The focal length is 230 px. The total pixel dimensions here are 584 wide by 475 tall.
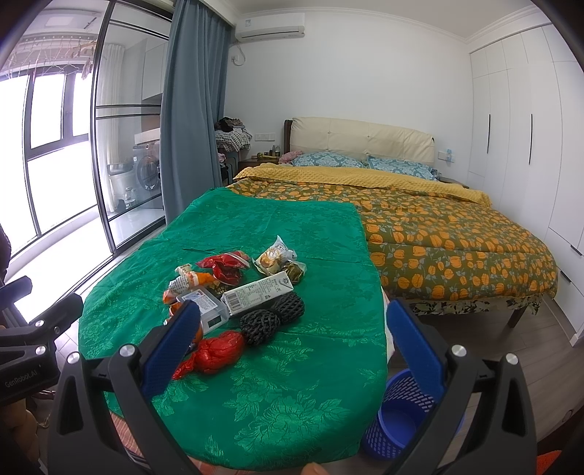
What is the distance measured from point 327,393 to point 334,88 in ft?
8.954

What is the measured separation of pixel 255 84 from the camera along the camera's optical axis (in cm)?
225.5

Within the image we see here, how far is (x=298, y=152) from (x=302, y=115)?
20.00 inches

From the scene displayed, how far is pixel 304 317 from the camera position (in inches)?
14.67

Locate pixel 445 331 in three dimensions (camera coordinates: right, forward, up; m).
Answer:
(0.736, 0.830, -0.433)

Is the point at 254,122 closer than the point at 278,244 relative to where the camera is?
No

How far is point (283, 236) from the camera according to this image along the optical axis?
0.664 metres

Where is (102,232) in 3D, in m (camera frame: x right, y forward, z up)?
(-1.574, 1.373, 0.071)

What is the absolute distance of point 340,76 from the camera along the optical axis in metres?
2.024

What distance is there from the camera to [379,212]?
89.4 centimetres

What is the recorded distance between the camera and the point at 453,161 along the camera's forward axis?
84.14 inches

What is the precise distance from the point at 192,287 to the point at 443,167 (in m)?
2.927

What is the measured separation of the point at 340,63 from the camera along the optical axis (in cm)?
194.5

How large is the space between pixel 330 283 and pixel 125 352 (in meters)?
0.434

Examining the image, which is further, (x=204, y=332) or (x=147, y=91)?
(x=147, y=91)

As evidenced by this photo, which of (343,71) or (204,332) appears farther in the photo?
(343,71)

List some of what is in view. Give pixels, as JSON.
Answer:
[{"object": "blue basket", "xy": [405, 421]}]

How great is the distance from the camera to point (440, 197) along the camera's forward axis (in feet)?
3.967
